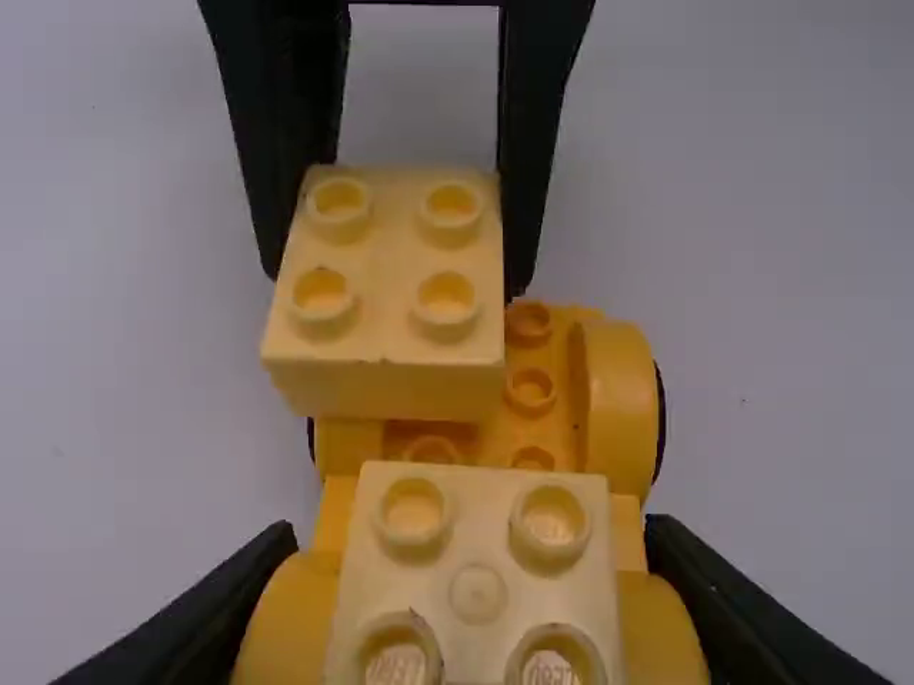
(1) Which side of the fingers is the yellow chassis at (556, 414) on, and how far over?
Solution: 1.4 cm to the right.
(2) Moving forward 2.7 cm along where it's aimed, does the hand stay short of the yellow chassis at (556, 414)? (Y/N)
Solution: N.
